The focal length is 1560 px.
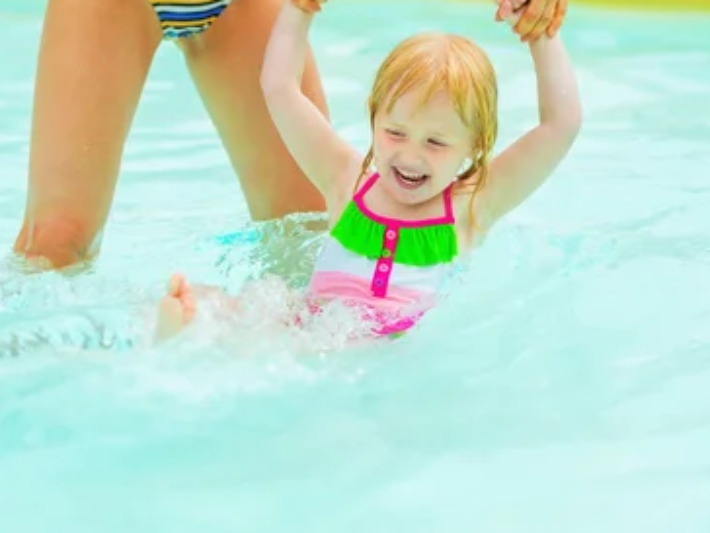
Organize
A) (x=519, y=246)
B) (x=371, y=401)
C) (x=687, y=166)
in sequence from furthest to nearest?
(x=687, y=166), (x=519, y=246), (x=371, y=401)

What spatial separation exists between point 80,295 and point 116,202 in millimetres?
1168

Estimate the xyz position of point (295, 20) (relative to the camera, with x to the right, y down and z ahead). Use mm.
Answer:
(-103, -427, 2712)

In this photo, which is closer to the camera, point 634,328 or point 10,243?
point 634,328

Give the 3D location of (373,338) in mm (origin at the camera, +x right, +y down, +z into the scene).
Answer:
(32, 126, 2730)

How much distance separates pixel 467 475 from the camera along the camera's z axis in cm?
241

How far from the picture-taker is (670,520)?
2.28m

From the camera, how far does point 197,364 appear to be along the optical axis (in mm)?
2600

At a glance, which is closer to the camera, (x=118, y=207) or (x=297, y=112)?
(x=297, y=112)

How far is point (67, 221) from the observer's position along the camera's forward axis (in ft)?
9.24

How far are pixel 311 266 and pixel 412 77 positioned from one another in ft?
2.05

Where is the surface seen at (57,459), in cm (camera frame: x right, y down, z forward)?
(-46, 30, 242)

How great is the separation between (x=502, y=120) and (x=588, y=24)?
141 centimetres

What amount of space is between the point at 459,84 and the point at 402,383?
1.72ft

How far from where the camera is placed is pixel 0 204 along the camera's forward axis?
3.94 metres

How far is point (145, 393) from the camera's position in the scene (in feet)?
8.46

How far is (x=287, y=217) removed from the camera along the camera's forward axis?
311 cm

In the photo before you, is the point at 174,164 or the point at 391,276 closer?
the point at 391,276

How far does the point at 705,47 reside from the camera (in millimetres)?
5701

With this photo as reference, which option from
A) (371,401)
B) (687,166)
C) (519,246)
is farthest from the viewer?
(687,166)

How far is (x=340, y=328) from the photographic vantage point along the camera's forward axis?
2.73 m

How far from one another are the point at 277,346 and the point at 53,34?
2.35ft

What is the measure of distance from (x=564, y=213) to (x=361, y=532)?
1.74 metres
